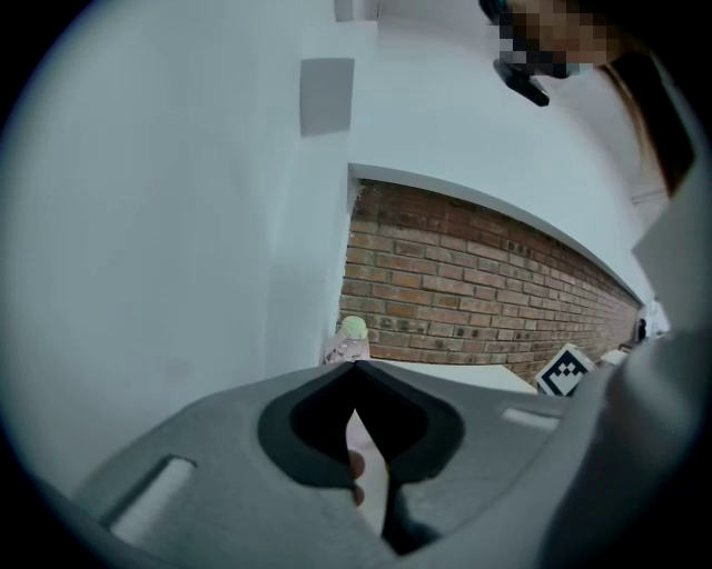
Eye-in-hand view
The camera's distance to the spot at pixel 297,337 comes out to 435mm.
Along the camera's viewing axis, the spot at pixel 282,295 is 429mm out.
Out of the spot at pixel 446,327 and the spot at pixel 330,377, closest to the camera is the spot at pixel 330,377.
